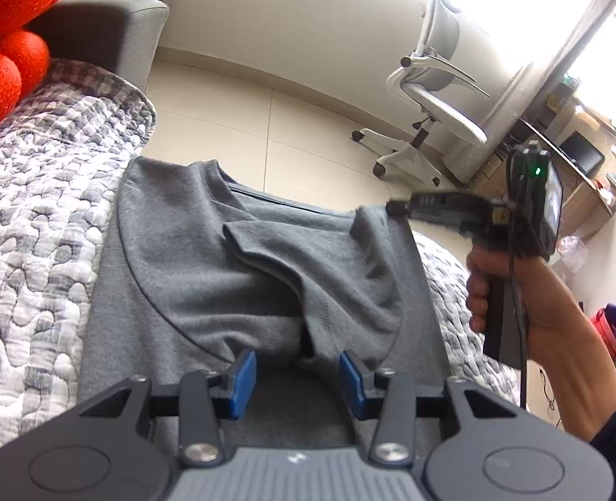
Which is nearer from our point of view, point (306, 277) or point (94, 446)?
point (94, 446)

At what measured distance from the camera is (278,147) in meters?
1.32

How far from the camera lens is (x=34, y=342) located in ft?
0.44

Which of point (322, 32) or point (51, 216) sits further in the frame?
point (322, 32)

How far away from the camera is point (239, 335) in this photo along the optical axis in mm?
178

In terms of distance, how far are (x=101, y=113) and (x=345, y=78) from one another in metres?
1.77

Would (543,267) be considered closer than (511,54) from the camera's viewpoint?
Yes

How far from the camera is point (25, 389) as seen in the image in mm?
114

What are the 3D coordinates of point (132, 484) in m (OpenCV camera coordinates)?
(-0.034, 0.044, 0.044)

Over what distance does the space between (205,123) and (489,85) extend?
71.55 inches

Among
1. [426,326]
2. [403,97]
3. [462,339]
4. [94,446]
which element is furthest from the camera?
[403,97]

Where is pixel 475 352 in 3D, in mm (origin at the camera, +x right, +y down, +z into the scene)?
(181, 104, 303)

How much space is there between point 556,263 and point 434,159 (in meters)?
1.18

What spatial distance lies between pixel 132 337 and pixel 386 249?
9.05 inches

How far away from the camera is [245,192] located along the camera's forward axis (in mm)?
322

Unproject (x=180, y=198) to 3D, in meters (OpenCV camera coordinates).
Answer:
(-0.101, -0.043, 0.244)

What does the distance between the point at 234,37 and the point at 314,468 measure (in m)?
2.05

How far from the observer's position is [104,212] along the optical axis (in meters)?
0.22

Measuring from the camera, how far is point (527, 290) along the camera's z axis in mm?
215

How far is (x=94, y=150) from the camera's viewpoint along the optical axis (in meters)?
0.30

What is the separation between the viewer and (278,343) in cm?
18.2

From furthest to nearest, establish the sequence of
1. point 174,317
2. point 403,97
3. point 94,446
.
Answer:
point 403,97
point 174,317
point 94,446

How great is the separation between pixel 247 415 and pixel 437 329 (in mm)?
193
